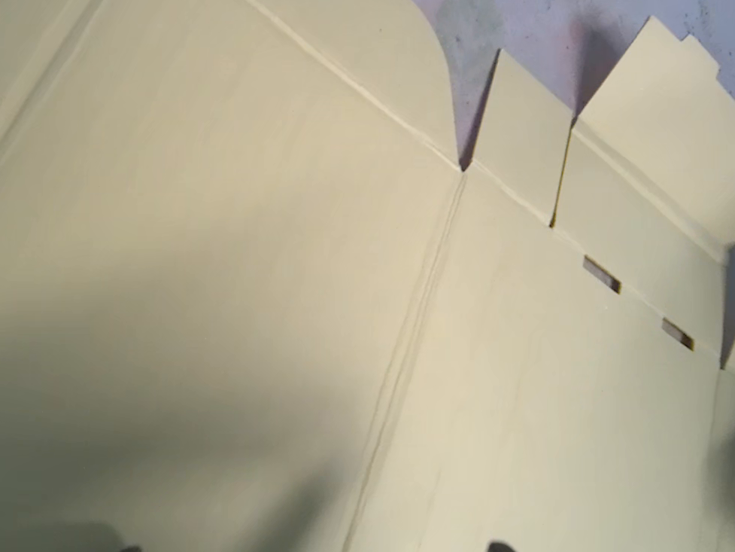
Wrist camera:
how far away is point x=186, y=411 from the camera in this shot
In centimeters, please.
around 10.6 centimeters

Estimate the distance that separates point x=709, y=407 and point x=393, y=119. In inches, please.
around 6.7 inches

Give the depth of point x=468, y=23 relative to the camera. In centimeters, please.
around 17.0 centimeters

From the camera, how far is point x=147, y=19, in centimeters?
around 11.1 centimeters

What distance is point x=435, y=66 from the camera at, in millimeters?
around 159 millimeters

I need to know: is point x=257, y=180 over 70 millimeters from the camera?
yes

